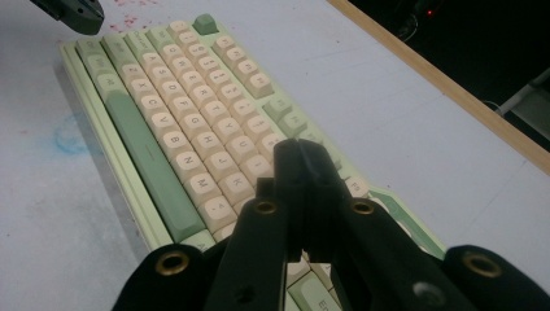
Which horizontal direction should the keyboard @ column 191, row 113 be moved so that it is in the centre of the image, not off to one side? right
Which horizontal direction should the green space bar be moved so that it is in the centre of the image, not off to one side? right
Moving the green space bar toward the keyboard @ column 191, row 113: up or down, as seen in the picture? up
